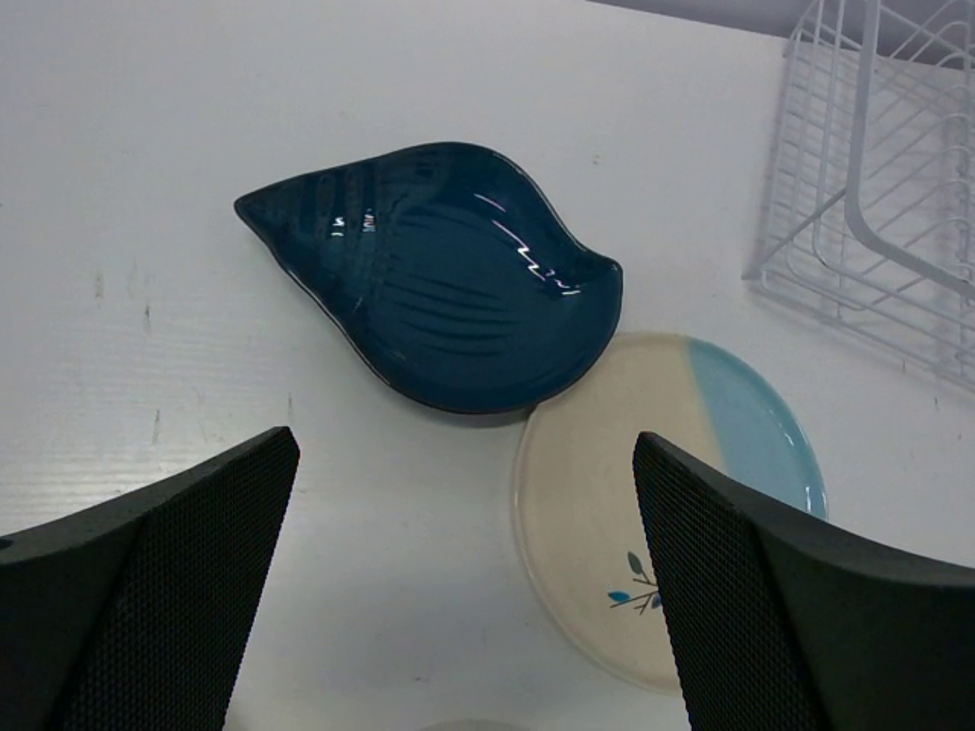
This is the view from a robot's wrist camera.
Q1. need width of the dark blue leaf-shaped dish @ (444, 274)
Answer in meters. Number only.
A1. 0.174

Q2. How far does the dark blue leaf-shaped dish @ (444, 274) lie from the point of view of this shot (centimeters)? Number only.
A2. 34.4

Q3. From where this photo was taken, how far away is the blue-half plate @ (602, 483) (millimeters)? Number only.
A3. 348

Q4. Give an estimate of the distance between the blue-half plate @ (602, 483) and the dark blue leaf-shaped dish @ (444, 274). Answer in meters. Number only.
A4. 0.152

